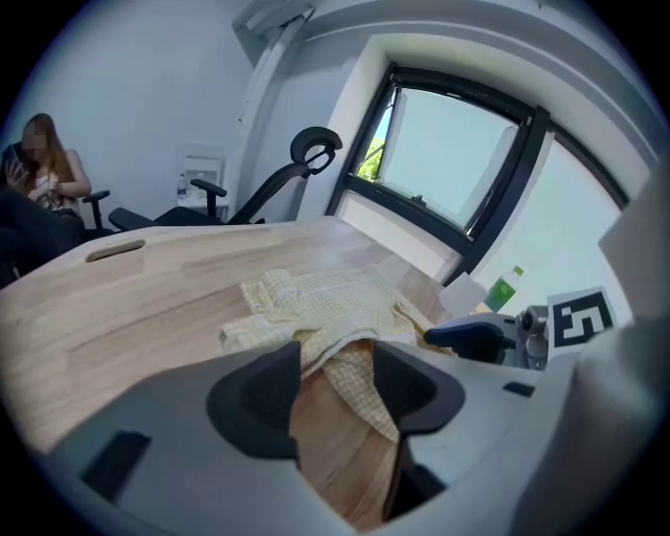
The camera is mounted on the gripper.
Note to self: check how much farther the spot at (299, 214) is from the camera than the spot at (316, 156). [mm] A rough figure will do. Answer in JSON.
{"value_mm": 395}
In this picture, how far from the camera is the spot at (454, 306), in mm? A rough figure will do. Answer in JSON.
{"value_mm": 331}
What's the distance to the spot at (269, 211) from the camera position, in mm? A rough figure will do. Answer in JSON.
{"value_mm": 1067}
